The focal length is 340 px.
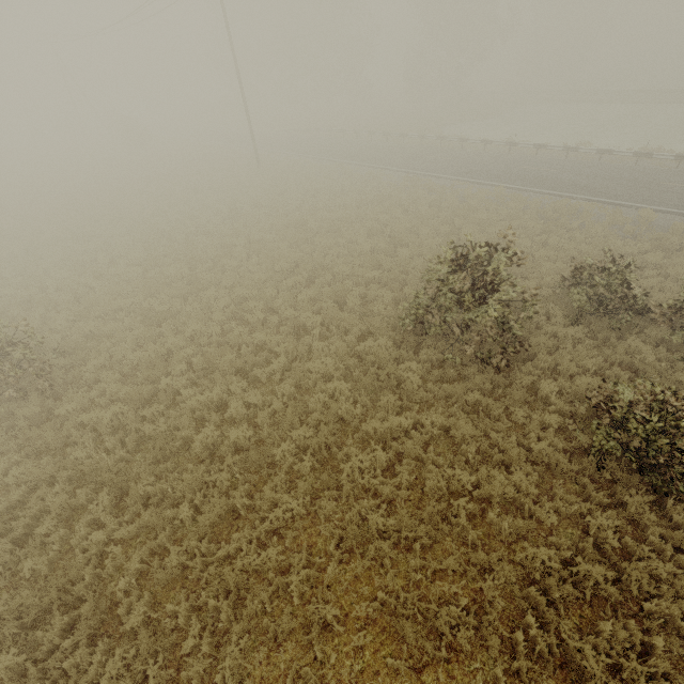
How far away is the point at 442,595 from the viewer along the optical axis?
18.4ft

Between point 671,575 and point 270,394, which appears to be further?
point 270,394

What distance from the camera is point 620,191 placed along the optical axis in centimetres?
1769

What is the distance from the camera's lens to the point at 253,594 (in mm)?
5805

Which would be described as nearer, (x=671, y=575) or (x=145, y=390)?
(x=671, y=575)

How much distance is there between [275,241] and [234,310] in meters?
6.60

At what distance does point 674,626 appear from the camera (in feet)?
16.5

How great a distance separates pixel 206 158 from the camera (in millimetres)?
34469

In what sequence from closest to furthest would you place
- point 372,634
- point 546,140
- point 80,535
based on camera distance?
point 372,634, point 80,535, point 546,140

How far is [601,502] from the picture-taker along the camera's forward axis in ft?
21.1

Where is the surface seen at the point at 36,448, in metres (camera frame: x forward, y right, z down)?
(8.46, -7.55, 2.63)

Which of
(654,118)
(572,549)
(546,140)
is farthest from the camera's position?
(654,118)

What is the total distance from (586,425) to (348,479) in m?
5.40

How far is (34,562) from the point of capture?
20.6ft

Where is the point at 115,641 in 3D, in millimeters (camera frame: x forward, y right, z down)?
(5500, -3635, 4821)

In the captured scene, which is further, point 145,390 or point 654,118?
point 654,118

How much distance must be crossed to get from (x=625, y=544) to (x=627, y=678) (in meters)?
1.93

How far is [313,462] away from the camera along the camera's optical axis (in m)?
7.34

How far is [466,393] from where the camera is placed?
324 inches

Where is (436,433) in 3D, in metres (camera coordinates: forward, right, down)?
(7.83, 2.16, 2.09)

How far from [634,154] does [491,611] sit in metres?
27.0
